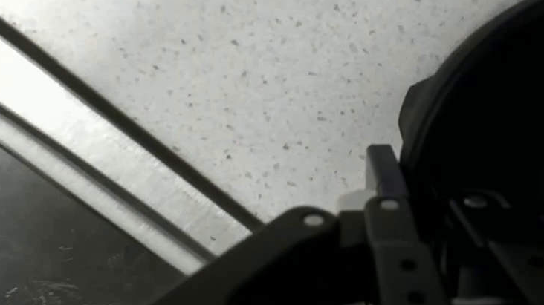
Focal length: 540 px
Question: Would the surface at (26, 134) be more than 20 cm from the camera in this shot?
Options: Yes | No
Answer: Yes

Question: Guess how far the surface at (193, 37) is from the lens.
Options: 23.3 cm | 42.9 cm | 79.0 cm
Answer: 23.3 cm

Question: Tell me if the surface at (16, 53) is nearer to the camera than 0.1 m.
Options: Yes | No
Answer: No

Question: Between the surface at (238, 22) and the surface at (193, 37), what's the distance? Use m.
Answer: 0.021 m.

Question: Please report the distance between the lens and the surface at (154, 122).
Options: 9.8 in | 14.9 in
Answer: 9.8 in

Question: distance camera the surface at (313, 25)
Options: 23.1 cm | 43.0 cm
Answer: 23.1 cm

